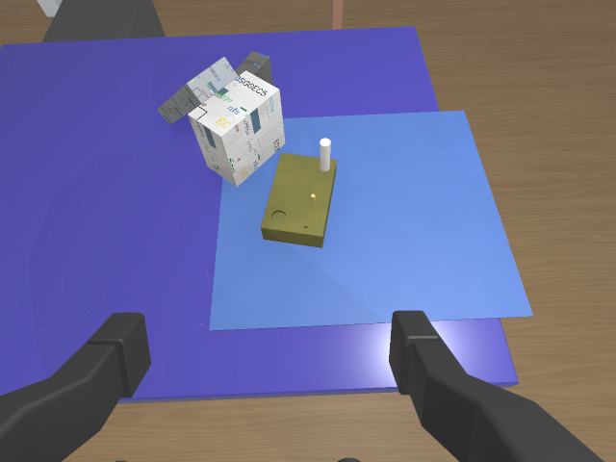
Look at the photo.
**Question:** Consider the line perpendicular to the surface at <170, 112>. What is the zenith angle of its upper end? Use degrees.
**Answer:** 90

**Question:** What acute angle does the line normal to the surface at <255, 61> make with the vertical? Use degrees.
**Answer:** 0

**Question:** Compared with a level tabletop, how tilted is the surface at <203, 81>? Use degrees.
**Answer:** 47

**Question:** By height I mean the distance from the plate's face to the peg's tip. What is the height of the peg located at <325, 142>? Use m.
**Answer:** 0.045

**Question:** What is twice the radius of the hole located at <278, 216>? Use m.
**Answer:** 0.017

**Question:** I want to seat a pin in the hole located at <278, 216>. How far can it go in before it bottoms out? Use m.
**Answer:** 0.004

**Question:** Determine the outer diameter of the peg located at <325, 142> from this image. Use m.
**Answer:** 0.012

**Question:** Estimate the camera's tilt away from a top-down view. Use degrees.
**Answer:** 30

